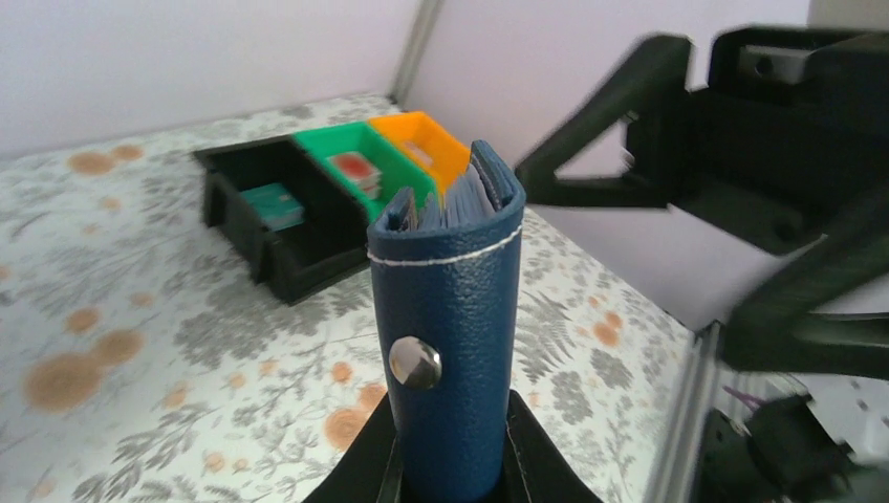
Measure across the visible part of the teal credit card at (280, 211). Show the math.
Physical span ~ 6.1 cm
Edges: (261, 187), (292, 226)
Apparent span = sqrt((292 - 261)**2 + (226 - 187)**2) = 50 px
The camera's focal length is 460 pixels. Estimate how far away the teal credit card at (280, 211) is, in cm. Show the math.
Distance = focal length * physical span / apparent span = 460 * 6.1 / 50 = 56.1 cm
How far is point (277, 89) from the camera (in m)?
0.685
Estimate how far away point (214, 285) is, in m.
0.447
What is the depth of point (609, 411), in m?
0.533
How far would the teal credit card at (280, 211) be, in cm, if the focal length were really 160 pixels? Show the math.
Distance = focal length * physical span / apparent span = 160 * 6.1 / 50 = 19.5 cm
